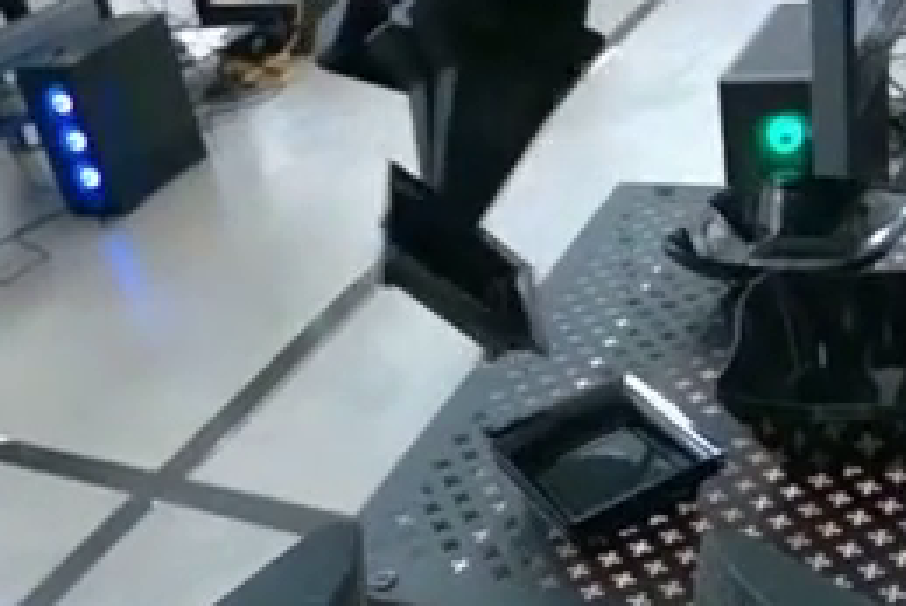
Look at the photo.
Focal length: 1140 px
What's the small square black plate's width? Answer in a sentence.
The breadth of the small square black plate is about 6.1 cm.

